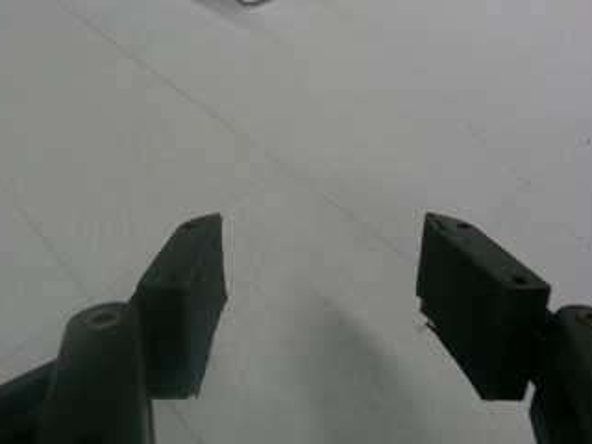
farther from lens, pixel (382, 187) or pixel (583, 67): Pixel (583, 67)
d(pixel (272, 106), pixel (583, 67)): 18.9 centimeters
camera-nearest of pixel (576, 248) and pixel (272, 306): Pixel (272, 306)
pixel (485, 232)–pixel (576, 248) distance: 3.6 centimeters
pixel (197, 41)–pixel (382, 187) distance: 14.7 centimeters
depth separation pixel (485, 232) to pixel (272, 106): 4.0 centimeters
